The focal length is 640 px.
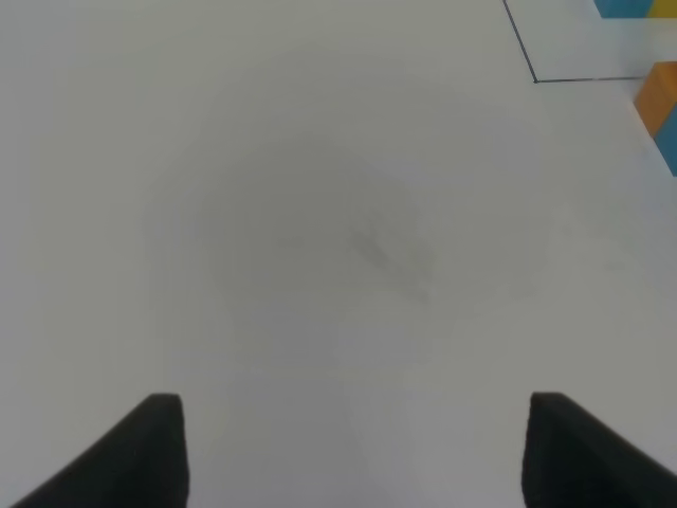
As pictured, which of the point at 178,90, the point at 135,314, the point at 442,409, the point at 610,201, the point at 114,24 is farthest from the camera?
the point at 114,24

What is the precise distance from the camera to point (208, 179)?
461 mm

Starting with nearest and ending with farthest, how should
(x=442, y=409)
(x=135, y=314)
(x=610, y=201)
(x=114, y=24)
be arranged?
(x=442, y=409)
(x=135, y=314)
(x=610, y=201)
(x=114, y=24)

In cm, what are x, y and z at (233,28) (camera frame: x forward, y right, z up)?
(55.8, -9.0, 19.2)

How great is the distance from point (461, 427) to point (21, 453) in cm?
23.8

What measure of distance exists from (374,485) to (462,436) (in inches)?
2.20

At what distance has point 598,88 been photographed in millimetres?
523

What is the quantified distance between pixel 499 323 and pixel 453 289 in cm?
3.5

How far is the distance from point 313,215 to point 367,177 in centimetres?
5.2

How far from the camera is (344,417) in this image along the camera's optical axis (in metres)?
0.362

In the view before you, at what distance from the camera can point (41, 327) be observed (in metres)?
0.391

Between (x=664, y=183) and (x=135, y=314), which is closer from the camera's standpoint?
(x=135, y=314)

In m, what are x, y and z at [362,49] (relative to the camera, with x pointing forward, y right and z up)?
(0.546, 0.021, 0.170)

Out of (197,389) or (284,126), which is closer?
(197,389)

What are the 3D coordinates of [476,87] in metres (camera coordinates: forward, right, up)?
(0.522, 0.112, 0.132)

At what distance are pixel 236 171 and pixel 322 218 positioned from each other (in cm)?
7.5

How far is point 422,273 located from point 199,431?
0.168m

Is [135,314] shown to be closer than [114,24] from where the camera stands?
Yes

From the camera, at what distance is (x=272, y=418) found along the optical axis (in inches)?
14.18

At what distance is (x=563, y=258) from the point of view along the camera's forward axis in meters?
0.426

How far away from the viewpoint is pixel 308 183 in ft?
1.509

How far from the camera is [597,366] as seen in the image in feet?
1.252

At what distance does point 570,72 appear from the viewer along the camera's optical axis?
21.08 inches
